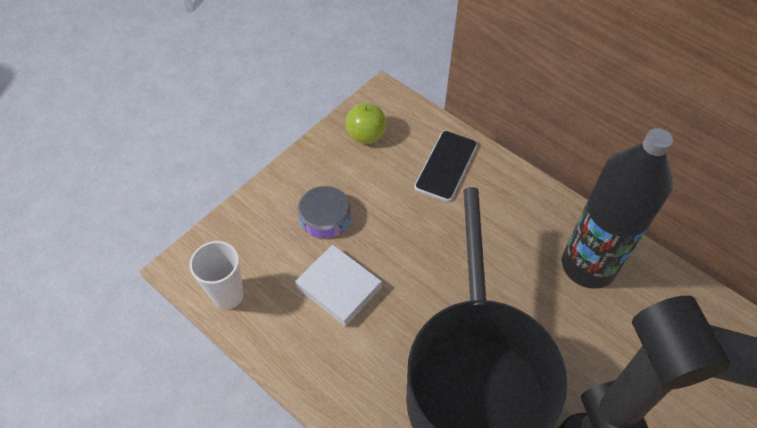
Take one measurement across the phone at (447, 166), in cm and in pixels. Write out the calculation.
Real size ≈ 6.8 cm
Edge pixels: (428, 157), (463, 174)
Size in the image = √((463 - 428)² + (174 - 157)²) = 39 px
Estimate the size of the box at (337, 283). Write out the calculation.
Real size ≈ 10.4 cm
Edge pixels: (313, 263), (364, 305)
Size in the image = √((364 - 313)² + (305 - 263)²) = 66 px
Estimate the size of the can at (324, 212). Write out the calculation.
Real size ≈ 8.9 cm
Edge pixels: (324, 185), (324, 238)
Size in the image = 238 - 185 = 53 px
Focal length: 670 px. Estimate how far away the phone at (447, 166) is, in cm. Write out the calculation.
Distance from the camera = focal length × real size / size in the image = 670 × 6.8 / 39 = 116.8 cm
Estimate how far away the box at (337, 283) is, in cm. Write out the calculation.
Distance from the camera = focal length × real size / size in the image = 670 × 10.4 / 66 = 105.6 cm
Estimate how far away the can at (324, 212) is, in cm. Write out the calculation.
Distance from the camera = focal length × real size / size in the image = 670 × 8.9 / 53 = 112.5 cm
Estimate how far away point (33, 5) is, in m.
2.344
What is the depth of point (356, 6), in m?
2.348
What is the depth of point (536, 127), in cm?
148.8
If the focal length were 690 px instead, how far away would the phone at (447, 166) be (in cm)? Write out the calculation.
Distance from the camera = focal length × real size / size in the image = 690 × 6.8 / 39 = 120.3 cm
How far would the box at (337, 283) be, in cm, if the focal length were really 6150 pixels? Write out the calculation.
Distance from the camera = focal length × real size / size in the image = 6150 × 10.4 / 66 = 969.1 cm
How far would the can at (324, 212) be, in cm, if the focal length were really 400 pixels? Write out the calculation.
Distance from the camera = focal length × real size / size in the image = 400 × 8.9 / 53 = 67.2 cm
